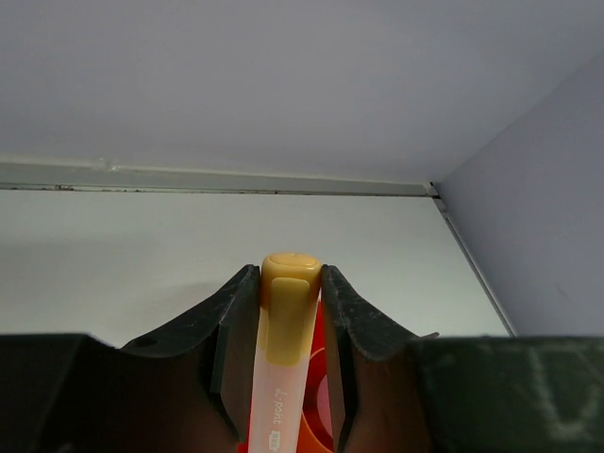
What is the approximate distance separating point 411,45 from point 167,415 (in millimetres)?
396

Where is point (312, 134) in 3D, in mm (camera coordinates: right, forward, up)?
(10, 439, 116)

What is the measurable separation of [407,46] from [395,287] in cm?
27.1

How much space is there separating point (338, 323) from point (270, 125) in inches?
13.58

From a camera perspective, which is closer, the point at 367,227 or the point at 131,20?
the point at 131,20

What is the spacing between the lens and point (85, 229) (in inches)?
12.12

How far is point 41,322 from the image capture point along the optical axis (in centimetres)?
25.8

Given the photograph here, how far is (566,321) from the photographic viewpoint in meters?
0.522

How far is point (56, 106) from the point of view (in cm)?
29.6

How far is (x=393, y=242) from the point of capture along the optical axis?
50.6cm

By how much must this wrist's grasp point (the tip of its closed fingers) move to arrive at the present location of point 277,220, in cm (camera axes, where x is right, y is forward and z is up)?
(-2.5, 27.3, 2.9)

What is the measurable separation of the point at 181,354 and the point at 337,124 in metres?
0.410

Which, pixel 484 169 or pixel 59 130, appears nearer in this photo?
pixel 59 130

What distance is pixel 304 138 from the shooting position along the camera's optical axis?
1.439 ft

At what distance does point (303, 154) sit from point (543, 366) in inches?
17.66

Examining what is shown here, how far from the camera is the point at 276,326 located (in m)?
0.146

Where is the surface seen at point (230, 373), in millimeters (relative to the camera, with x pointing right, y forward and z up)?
(-18, 89, -34)

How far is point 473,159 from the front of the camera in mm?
631

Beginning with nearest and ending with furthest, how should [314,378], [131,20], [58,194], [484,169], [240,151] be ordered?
[314,378]
[131,20]
[58,194]
[240,151]
[484,169]

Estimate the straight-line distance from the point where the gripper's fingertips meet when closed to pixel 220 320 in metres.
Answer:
0.063

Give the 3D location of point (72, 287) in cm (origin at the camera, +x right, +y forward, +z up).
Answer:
(-17.8, 28.0, -4.2)

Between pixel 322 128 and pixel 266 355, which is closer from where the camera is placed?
pixel 266 355

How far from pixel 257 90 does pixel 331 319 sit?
1.002 feet

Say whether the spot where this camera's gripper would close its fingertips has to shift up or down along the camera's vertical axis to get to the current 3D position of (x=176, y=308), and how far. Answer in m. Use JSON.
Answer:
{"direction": "down", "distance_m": 0.048}

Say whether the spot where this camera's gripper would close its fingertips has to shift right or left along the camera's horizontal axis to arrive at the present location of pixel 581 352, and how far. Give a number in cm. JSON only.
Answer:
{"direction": "right", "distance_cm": 3.1}

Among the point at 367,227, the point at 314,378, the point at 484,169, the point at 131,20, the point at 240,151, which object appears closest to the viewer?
the point at 314,378

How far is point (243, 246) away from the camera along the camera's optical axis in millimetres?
379
